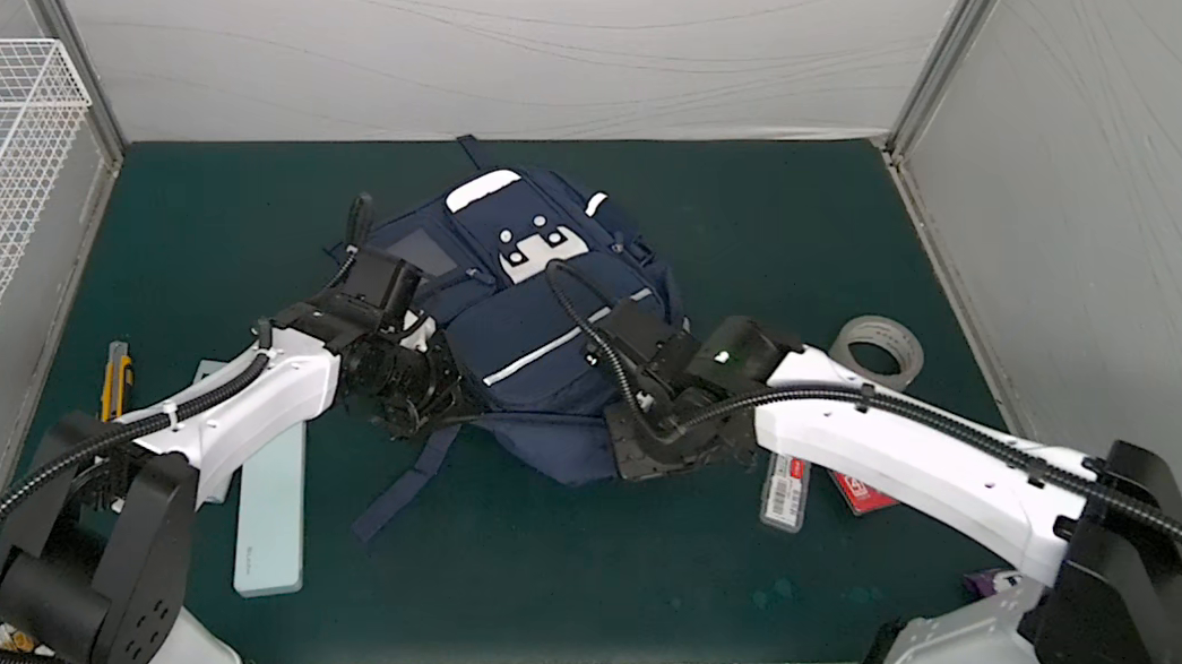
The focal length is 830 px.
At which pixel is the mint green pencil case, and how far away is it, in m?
(270, 550), 0.839 m
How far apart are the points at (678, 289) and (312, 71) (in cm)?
58.6
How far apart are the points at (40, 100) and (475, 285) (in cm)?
50.5
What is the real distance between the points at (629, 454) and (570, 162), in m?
0.60
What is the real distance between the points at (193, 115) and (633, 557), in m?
0.86
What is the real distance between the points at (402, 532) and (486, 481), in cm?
10.2
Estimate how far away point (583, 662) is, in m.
0.80
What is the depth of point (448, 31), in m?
1.12
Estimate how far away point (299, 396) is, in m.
0.60
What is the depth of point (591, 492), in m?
0.89
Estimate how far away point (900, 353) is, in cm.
100.3
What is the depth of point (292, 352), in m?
0.61
